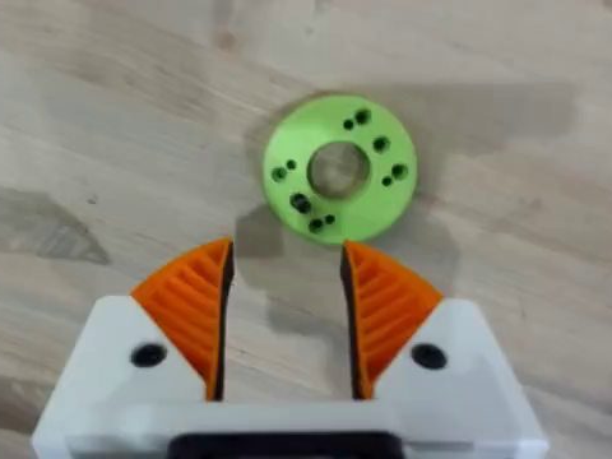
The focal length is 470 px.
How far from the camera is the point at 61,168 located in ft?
0.967

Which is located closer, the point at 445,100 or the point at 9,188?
the point at 445,100

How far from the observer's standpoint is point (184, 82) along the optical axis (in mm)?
281

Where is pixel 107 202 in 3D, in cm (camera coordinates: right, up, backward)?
(-13.0, 1.8, -29.8)

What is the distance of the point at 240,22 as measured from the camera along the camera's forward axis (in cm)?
27.3

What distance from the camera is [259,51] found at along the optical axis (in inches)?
10.86

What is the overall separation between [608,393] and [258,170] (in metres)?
0.269

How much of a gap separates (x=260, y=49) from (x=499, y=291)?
210 mm

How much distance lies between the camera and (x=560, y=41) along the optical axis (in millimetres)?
270

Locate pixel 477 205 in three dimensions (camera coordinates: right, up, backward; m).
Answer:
(0.104, 0.014, -0.291)

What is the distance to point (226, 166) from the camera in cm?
29.1

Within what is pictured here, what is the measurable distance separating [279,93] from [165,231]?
0.378 ft

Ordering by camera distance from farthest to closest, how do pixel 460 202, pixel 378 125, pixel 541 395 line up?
pixel 541 395 > pixel 460 202 > pixel 378 125

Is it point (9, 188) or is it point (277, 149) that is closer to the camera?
point (277, 149)

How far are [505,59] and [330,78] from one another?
0.326 feet

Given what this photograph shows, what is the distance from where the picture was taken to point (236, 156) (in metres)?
0.289

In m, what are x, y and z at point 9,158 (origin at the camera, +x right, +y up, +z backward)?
(-0.196, 0.047, -0.294)

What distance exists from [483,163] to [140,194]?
0.214m

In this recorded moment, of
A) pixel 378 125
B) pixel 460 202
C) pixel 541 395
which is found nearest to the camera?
pixel 378 125

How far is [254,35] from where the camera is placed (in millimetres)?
274

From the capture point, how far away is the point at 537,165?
0.285 meters

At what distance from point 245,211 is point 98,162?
0.100m

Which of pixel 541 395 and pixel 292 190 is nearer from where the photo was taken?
pixel 292 190
